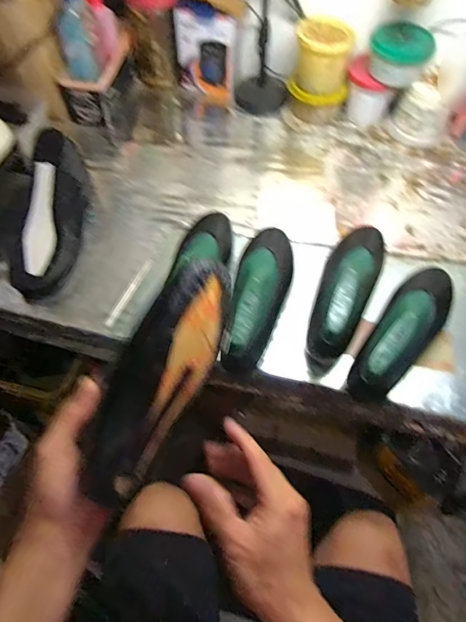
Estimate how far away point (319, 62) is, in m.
0.750
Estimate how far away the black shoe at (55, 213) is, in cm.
64.9
